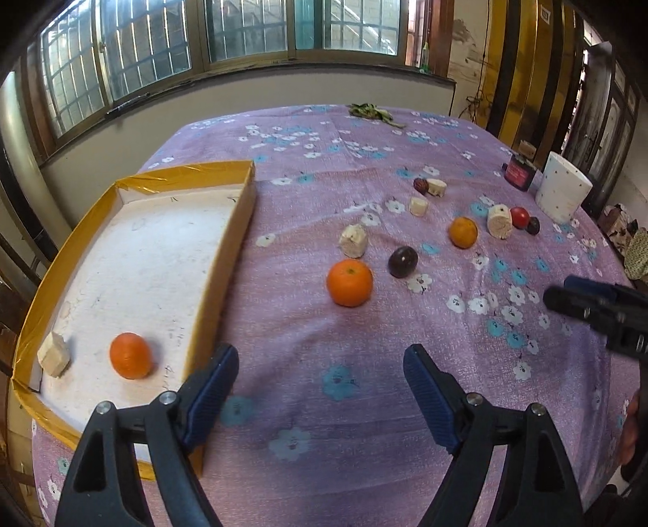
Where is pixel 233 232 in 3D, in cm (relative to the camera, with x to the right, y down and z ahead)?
(-7.2, -3.9, 19.6)

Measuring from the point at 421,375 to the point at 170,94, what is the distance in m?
1.447

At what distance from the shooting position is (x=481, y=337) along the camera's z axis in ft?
0.540

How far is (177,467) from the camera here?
4.2cm

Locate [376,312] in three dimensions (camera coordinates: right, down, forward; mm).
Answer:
(43, 25, 183)

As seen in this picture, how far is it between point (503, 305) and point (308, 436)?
0.647 feet

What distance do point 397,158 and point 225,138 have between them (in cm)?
31.8

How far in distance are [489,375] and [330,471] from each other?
0.132 metres

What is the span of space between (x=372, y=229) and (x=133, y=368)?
229 millimetres

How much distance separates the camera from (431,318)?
17.7cm

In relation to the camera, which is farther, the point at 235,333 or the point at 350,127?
the point at 350,127

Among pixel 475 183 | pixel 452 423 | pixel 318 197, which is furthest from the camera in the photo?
pixel 475 183

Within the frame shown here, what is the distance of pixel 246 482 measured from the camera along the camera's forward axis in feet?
0.355

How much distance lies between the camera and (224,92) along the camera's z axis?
896 mm

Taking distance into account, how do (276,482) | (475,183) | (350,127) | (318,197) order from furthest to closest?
(350,127) → (475,183) → (318,197) → (276,482)

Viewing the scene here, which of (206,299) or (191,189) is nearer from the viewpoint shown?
(206,299)

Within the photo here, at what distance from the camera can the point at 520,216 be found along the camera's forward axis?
0.240 m

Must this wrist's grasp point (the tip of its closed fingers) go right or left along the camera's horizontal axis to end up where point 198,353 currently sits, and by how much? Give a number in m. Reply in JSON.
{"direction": "left", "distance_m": 0.072}

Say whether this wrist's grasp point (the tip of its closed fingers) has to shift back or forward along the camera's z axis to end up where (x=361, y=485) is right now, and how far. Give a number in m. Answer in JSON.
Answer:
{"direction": "back", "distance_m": 0.023}

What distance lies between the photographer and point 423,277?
0.199 metres

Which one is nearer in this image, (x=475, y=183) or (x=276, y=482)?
(x=276, y=482)

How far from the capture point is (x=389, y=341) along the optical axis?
0.168 metres

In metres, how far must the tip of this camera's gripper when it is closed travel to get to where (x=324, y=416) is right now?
0.050

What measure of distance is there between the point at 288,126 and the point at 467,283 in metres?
0.453

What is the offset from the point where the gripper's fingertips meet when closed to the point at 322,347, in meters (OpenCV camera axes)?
(0.002, 0.012, 0.036)

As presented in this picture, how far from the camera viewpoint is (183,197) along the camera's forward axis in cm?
27.8

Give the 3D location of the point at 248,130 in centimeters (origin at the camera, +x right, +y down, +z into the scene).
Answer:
(-14.2, -29.4, 41.6)
